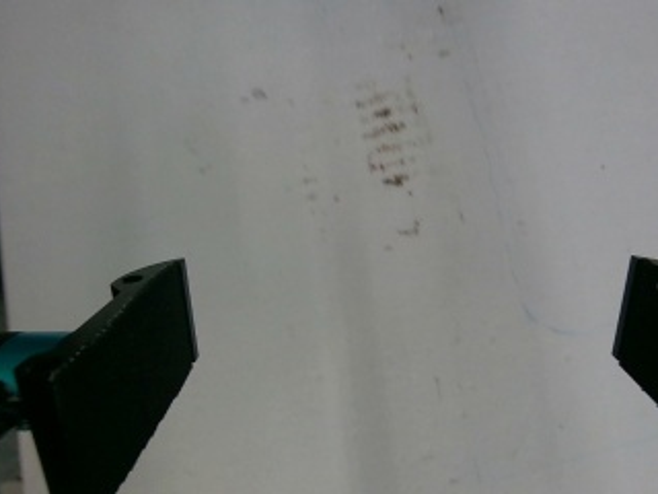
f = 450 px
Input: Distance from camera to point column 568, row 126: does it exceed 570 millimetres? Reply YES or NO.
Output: NO
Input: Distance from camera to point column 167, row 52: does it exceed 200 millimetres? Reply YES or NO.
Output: YES
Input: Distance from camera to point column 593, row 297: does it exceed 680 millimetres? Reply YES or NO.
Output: NO
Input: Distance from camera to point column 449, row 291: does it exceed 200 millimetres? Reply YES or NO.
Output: YES
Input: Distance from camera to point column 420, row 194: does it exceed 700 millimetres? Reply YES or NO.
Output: NO
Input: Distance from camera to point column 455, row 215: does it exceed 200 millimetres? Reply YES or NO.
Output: YES
